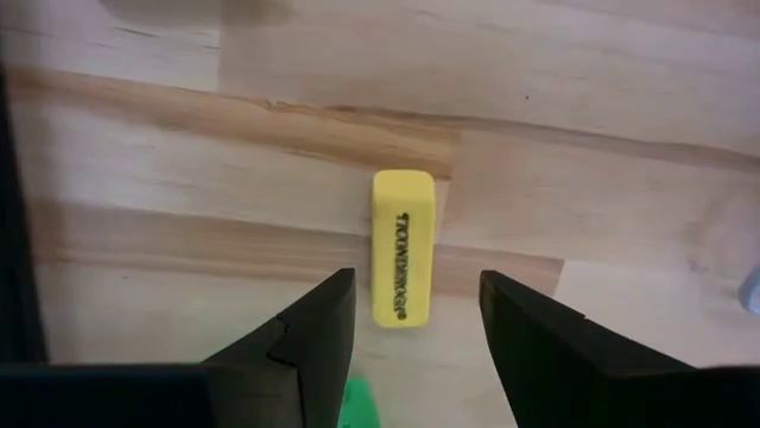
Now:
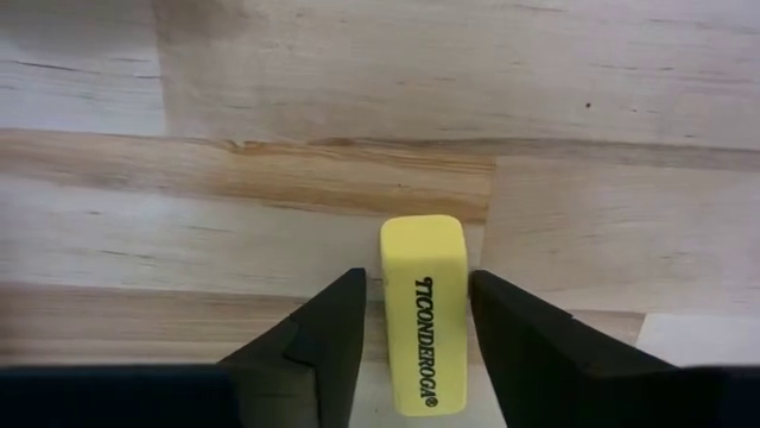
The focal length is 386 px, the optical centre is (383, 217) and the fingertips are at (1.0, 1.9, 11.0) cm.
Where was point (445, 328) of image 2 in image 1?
[417, 255]
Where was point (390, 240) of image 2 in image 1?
[379, 187]
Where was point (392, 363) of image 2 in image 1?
[373, 282]
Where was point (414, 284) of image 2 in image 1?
[395, 218]
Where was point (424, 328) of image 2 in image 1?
[400, 253]
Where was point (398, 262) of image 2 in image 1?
[384, 202]
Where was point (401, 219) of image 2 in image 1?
[389, 171]
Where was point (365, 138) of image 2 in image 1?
[367, 107]
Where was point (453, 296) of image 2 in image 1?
[424, 231]
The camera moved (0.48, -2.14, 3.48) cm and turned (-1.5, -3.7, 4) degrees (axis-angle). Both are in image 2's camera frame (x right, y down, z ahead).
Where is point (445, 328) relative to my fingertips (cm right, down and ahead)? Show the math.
Match in image 1: (417, 255)
Lens distortion: small
With the camera's turn undone = (417, 255) rotated by (1.5, 3.7, -4) degrees = (444, 242)
Disparity in y = 242 - 328 = -86 px
Pixels from centre = 242 - 217 = 25 px
Depth = (focal length * move down - pixels from centre * move ahead) / disparity = (386 * (-2.14) - 25 * 3.48) / (-86) = (-826.04 - 87) / (-86) = -913.04 / (-86) = 10.6 cm
Right of the camera = (x - centre x) * depth / focal length = (445 - 383) * 10.6 / 386 = 1.7 cm
Down from the camera = (y - centre y) * depth / focal length = (328 - 217) * 10.6 / 386 = 3.0 cm
From the fingertips = (right, down, depth) - fingertips = (1.7, 3.0, 10.6) - (1.0, 1.9, 11.0) = (0.7, 1.1, -0.4) cm
Between the fingers? yes
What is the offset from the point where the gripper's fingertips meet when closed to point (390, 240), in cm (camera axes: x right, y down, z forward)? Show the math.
Match in image 1: (379, 187)
Lens distortion: small
With the camera's turn undone = (379, 187) rotated by (1.5, 3.7, -4) degrees = (402, 176)
Disparity in y = 176 - 240 = -64 px
Pixels from centre = 176 - 217 = -41 px
Depth = (focal length * move down - pixels from centre * move ahead) / disparity = (386 * (-2.14) - (-41) * 3.48) / (-64) = (-826.04 - (-142.68)) / (-64) = -683.36 / (-64) = 10.7 cm
Right of the camera = (x - centre x) * depth / focal length = (390 - 383) * 10.7 / 386 = 0.2 cm
Down from the camera = (y - centre y) * depth / focal length = (240 - 217) * 10.7 / 386 = 0.6 cm
From the fingertips = (right, down, depth) - fingertips = (0.2, 0.6, 10.7) - (1.0, 1.9, 11.0) = (-0.8, -1.3, -0.3) cm
Between the fingers? maybe
